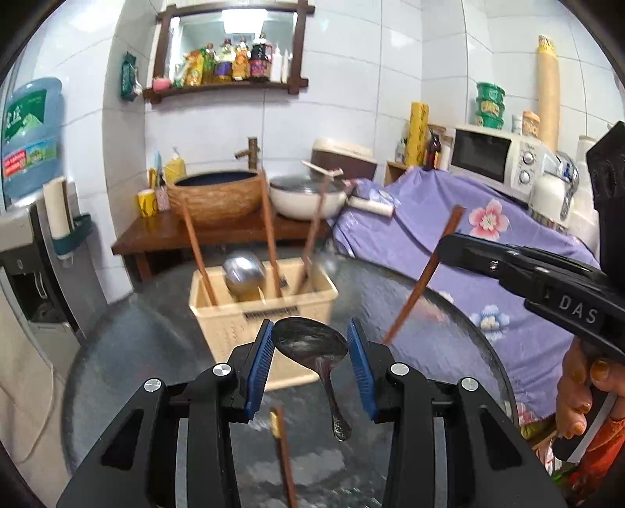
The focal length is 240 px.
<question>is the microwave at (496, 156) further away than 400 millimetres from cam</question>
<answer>yes</answer>
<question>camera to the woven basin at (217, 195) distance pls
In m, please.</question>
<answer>0.687 metres</answer>
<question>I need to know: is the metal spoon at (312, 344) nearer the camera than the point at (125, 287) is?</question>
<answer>yes</answer>
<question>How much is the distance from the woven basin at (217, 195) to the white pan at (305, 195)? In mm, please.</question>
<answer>281 millimetres</answer>
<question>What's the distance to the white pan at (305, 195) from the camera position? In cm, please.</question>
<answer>75.0 centimetres</answer>
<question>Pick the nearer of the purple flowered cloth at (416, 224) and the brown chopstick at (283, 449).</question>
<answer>the brown chopstick</answer>
